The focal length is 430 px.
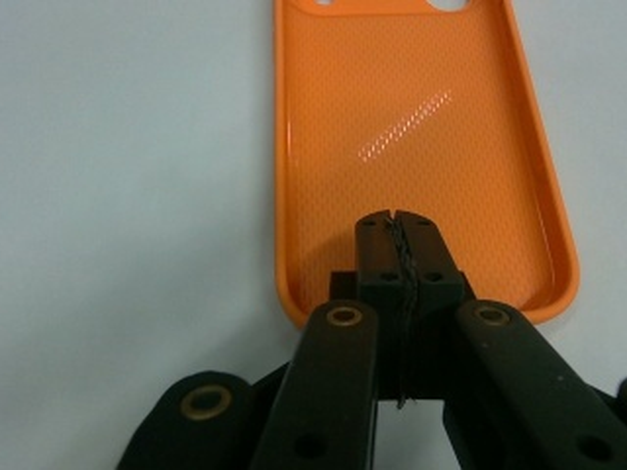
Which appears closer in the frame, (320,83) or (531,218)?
(531,218)

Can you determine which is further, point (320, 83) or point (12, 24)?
point (12, 24)

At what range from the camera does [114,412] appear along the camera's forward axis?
10.4 centimetres

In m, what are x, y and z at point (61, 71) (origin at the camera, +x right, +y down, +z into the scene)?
(-0.081, -0.053, 0.144)

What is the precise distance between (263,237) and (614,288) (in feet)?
0.31

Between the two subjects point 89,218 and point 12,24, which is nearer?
point 89,218

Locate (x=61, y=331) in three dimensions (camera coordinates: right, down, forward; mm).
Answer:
(-63, 24, 112)

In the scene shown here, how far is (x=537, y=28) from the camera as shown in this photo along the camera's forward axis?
0.14m

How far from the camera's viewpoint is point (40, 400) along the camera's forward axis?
0.11 m

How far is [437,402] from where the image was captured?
0.10 m

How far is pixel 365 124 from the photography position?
0.12 metres

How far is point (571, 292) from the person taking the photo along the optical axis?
10.0cm

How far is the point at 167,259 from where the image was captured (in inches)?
4.64

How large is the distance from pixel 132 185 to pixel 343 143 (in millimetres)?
62

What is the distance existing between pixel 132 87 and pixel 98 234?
1.98 inches

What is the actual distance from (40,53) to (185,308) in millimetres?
103

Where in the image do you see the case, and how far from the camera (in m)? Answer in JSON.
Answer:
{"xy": [418, 147], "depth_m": 0.116}

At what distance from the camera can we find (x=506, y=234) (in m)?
0.10
